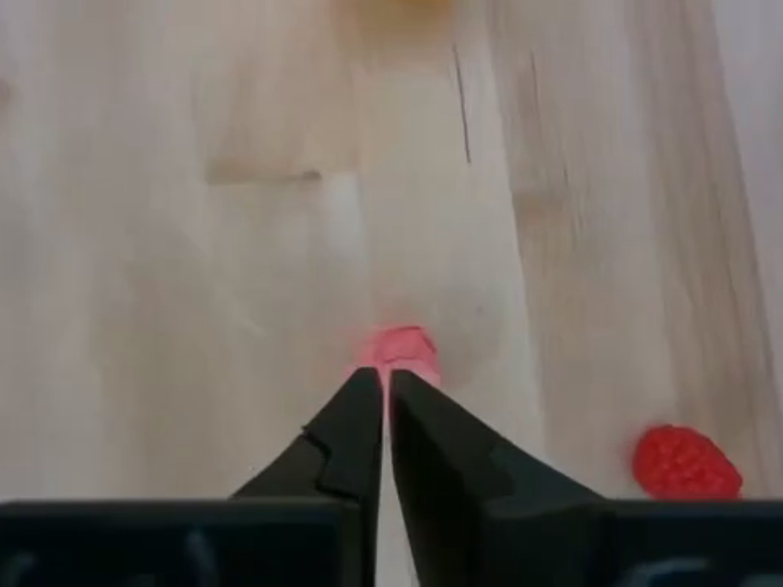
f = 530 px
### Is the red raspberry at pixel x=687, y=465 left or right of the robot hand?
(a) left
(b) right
(b) right

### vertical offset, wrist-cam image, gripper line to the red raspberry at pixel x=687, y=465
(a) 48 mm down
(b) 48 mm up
(a) 48 mm down

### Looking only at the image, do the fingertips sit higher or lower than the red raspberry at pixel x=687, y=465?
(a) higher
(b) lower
(a) higher

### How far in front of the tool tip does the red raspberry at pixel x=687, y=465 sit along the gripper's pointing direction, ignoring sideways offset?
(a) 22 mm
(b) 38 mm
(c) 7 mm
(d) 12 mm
(b) 38 mm

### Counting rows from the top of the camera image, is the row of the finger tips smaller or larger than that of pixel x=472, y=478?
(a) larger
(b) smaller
(b) smaller

